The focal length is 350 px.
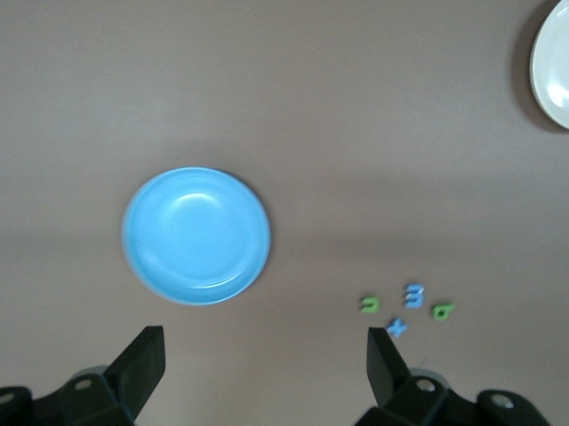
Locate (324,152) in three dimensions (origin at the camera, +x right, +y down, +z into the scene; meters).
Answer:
(0.052, -0.093, 0.493)

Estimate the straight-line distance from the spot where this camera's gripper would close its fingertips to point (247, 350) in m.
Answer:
0.416

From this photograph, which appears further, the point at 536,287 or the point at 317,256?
the point at 536,287

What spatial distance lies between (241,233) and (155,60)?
10.29 inches

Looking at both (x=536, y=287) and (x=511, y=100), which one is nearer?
(x=511, y=100)

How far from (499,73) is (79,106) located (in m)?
0.584

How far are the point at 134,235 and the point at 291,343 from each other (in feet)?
0.951

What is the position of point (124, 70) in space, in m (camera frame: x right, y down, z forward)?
(-0.218, -0.195, 0.456)

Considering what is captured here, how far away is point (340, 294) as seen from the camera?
1.767 feet

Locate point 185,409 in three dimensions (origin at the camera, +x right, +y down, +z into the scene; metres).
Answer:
(-0.168, 0.318, 0.563)

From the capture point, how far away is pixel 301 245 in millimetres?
519

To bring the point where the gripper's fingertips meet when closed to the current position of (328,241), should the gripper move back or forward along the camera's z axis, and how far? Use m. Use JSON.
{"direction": "forward", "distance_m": 0.356}

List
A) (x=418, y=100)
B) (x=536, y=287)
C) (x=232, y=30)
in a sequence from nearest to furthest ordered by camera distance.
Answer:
(x=232, y=30) < (x=418, y=100) < (x=536, y=287)

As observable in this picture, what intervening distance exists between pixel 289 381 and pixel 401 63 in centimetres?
51.6

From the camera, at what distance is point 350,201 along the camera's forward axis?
1.673 feet

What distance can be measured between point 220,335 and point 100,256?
0.708ft

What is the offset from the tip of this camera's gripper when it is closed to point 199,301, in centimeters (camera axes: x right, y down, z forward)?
(-11.7, 6.1, 33.6)

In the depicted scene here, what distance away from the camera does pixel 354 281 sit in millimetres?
536

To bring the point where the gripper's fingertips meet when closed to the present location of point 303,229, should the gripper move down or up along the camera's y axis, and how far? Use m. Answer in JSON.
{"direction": "up", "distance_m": 0.043}

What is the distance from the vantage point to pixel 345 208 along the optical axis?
512 millimetres

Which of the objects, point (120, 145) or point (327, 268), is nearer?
point (120, 145)

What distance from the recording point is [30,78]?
1.477 ft

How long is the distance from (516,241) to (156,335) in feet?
1.891

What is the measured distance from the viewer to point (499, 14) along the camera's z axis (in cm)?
46.9

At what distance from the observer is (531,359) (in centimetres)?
58.4

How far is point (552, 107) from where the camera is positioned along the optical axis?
0.480m

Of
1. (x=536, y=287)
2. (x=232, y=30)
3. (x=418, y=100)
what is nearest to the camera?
(x=232, y=30)
